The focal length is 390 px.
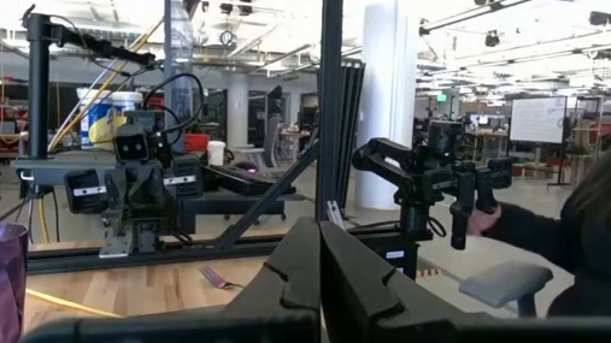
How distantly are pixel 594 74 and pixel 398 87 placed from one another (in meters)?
2.125

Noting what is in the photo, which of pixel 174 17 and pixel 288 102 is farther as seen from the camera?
pixel 288 102

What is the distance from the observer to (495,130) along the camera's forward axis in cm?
403.7

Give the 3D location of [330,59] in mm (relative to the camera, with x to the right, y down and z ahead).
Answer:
(41, -184, 642)

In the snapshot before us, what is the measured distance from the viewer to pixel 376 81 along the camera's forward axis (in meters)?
3.578

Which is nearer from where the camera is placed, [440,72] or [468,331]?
[468,331]

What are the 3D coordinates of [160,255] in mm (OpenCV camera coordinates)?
(-202, 118, 536)

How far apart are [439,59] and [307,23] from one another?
1.484 m

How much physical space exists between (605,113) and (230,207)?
4.236 m

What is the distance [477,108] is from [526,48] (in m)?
0.761

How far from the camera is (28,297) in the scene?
41.7 centimetres

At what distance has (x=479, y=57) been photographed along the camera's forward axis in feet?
13.800

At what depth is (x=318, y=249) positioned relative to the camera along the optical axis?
0.277 feet

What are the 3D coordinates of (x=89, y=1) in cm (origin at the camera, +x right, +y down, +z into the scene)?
(-215.7, -169.9, 375.5)

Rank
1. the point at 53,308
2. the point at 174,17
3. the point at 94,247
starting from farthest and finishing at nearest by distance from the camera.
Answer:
the point at 174,17 > the point at 94,247 > the point at 53,308

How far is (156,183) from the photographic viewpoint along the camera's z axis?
52.3 cm

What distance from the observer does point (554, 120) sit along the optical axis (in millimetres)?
3413

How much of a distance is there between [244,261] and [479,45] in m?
4.400

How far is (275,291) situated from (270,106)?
386.9cm

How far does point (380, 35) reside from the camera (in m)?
3.511

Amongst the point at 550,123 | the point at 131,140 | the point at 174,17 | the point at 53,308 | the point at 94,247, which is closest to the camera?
the point at 53,308

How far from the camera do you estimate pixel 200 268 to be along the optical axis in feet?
1.692

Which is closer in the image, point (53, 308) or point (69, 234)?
point (53, 308)
